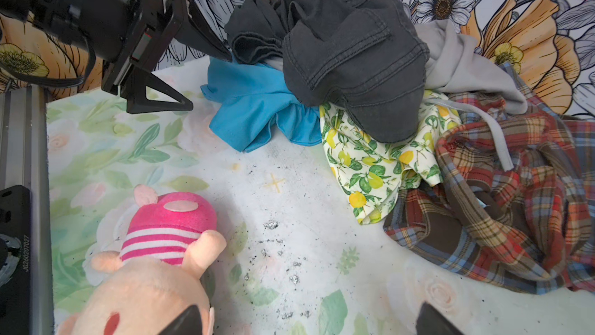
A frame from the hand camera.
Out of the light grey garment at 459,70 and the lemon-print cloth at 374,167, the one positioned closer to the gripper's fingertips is the lemon-print cloth.
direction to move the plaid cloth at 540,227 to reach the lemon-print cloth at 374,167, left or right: left
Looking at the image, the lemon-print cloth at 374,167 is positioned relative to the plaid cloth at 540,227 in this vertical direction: up.
